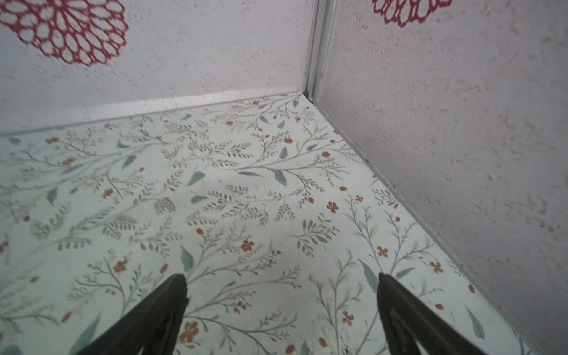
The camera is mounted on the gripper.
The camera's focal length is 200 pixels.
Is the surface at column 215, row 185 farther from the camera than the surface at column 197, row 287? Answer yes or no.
Yes
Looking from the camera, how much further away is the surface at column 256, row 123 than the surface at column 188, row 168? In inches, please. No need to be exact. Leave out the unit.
4
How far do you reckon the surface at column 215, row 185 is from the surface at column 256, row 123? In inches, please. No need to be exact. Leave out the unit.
6
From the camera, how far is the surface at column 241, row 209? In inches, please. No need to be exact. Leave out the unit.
11
